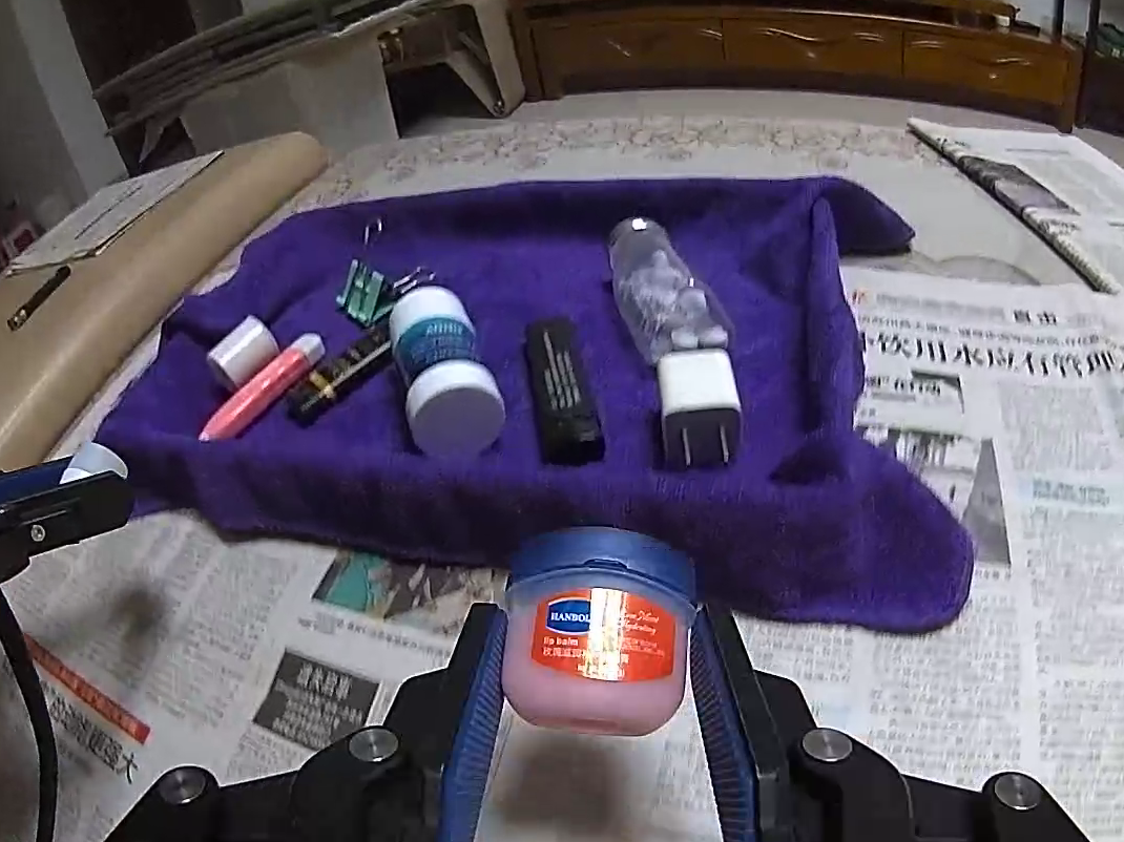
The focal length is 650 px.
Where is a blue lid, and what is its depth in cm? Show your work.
Position in the image: (596, 546)
Opposite edges: (518, 550), (693, 570)
Span in the image = sqrt((693 - 518)^2 + (570 - 550)^2) = 176 px
Real span ≈ 3.3 cm
Distance = focal length * real span / span in the image = 650 * 3.3 / 176 = 12.2 cm
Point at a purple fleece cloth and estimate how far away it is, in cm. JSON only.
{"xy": [817, 527], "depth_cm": 17.1}
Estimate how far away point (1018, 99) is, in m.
1.49
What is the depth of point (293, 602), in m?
0.21
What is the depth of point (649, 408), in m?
0.25
